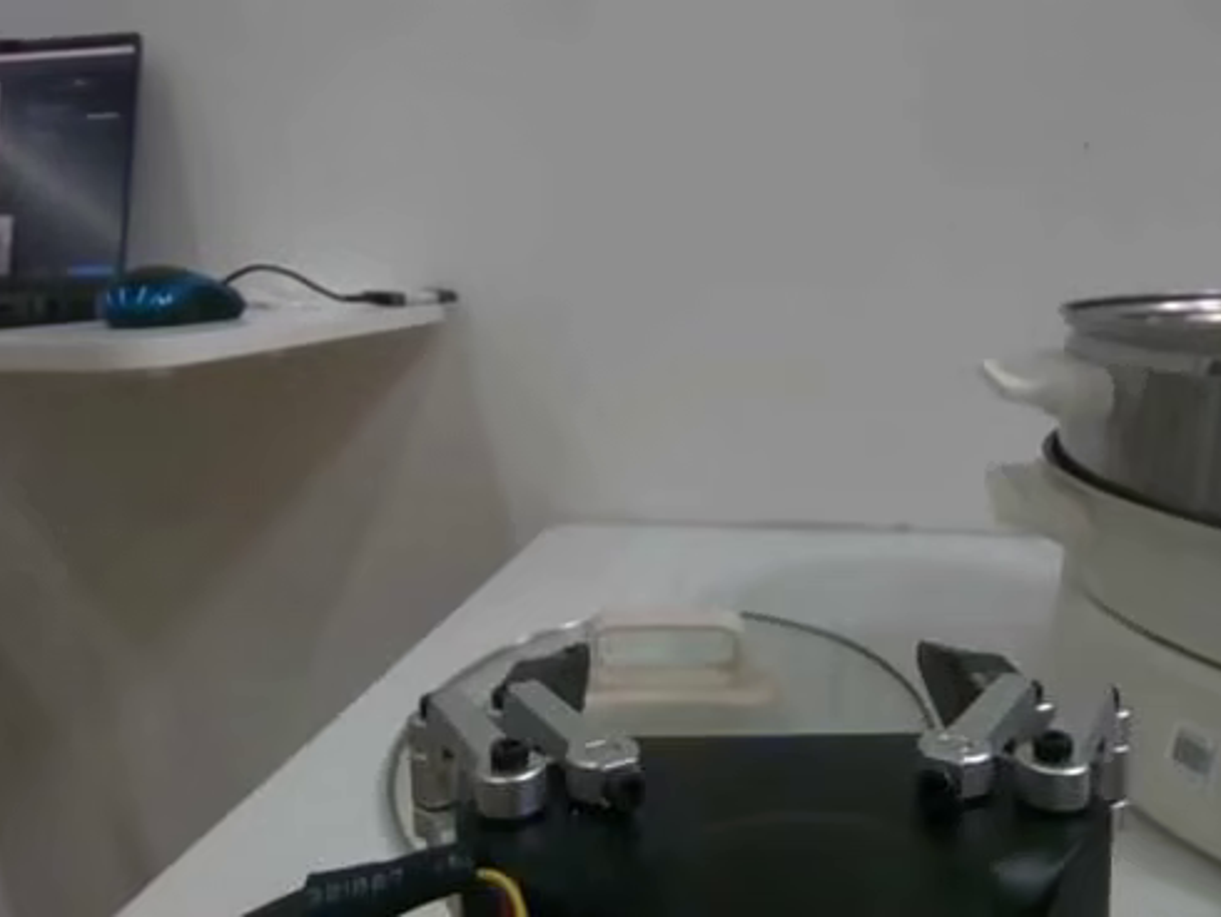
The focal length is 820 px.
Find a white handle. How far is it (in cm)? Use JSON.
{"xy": [1045, 380], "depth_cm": 34.8}
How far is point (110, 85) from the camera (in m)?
0.747
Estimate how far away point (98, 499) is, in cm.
86.6
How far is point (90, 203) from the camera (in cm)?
74.4
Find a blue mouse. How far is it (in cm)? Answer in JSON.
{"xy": [160, 297], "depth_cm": 51.1}
